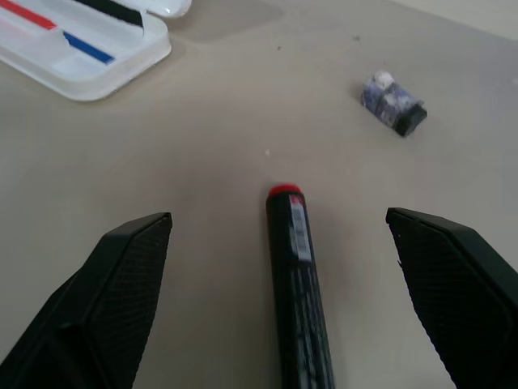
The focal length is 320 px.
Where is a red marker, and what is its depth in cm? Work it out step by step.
Location: (295, 267)
Opposite edges: (273, 289), (319, 285)
Size in the image = √((319 − 273)² + (289 − 285)²) = 46 px
Actual size ≈ 1.9 cm
Depth = focal length × actual size ÷ size in the image = 320 × 1.9 ÷ 46 = 13.2 cm
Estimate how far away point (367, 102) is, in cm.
20.7
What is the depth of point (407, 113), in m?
0.189
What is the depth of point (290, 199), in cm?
15.4
